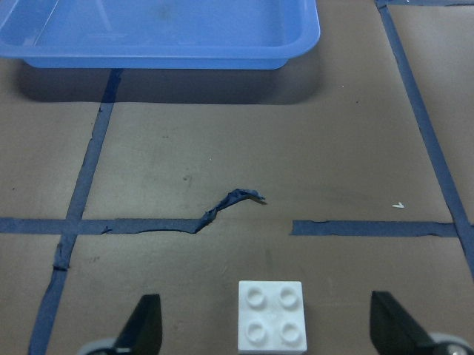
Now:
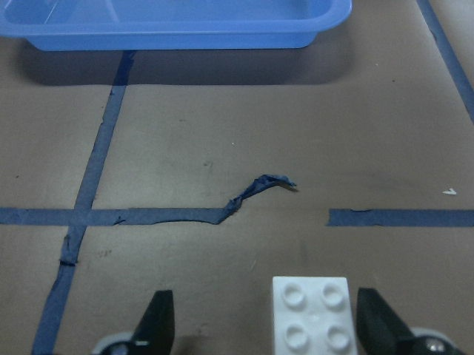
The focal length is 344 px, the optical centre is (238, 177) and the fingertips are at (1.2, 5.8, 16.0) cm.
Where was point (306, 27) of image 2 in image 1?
[279, 54]
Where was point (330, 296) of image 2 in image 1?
[286, 298]
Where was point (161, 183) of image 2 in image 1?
[145, 196]
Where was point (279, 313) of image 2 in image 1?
[243, 312]
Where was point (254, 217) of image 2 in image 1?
[227, 227]
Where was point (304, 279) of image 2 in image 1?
[265, 283]
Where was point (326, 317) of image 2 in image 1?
[282, 315]
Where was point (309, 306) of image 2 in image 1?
[269, 306]
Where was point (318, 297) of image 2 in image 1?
[276, 298]
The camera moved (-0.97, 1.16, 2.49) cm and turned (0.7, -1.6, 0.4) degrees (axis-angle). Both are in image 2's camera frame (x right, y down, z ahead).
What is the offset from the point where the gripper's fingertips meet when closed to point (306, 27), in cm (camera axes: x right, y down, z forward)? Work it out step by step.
In image 1: (279, 54)
Lens distortion: small
Without the rotation = (279, 54) rotated by (-0.7, 1.6, -0.4) degrees = (288, 58)
Shift in y = 58 - 27 = 31 px
Pixels from centre = 58 - 177 = -119 px
Depth = (focal length * move down - pixels from centre * move ahead) / shift = (344 * 1.16 - (-119) * 2.49) / 31 = (399.04 - (-296.31)) / 31 = 695.35 / 31 = 22.4 cm
Right of the camera = (x - centre x) * depth / focal length = (306 - 238) * 22.4 / 344 = 4.4 cm
Down from the camera = (y - centre y) * depth / focal length = (27 - 177) * 22.4 / 344 = -9.8 cm
From the fingertips = (right, down, depth) - fingertips = (4.4, -9.8, 22.4) - (1.2, 5.8, 16.0) = (3.2, -15.6, 6.4) cm
Between the fingers? no
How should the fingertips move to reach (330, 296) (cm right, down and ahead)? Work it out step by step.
In image 1: (286, 298)
Lens distortion: small
Without the rotation = (286, 298) rotated by (-0.7, 1.6, -0.4) degrees = (297, 303)
Shift in x = 297 - 330 = -33 px
Pixels from centre = 297 - 238 = 59 px
Depth = (focal length * move right - pixels from centre * move ahead) / shift = (344 * (-0.97) - 59 * 2.49) / (-33) = (-333.68 - 146.91) / (-33) = -480.59 / (-33) = 14.6 cm
Right of the camera = (x - centre x) * depth / focal length = (330 - 238) * 14.6 / 344 = 3.9 cm
Down from the camera = (y - centre y) * depth / focal length = (296 - 177) * 14.6 / 344 = 5.1 cm
From the fingertips = (right, down, depth) - fingertips = (3.9, 5.1, 14.6) - (1.2, 5.8, 16.0) = (2.7, -0.7, -1.4) cm
Between the fingers? maybe
